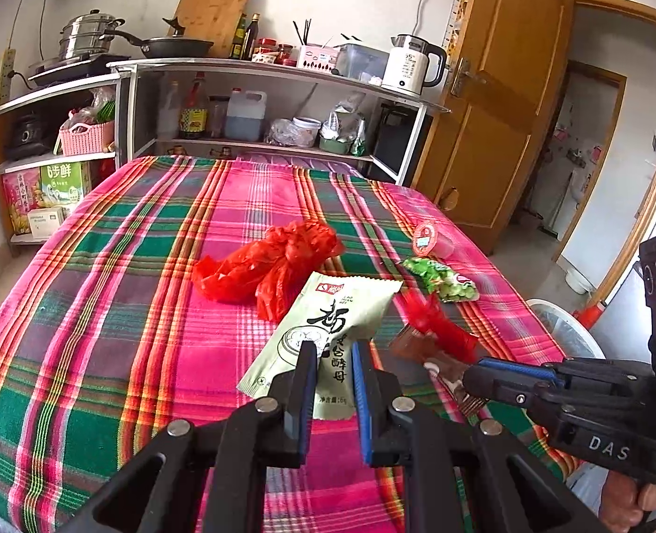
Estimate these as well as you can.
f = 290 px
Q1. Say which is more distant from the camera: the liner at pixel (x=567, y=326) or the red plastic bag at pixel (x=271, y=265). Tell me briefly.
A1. The liner.

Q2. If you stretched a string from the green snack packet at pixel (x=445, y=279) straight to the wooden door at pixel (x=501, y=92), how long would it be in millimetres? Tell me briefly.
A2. It's about 1282 mm.

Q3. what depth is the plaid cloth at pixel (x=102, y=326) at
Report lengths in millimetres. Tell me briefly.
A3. The camera is 160 mm from the plaid cloth at pixel (x=102, y=326).

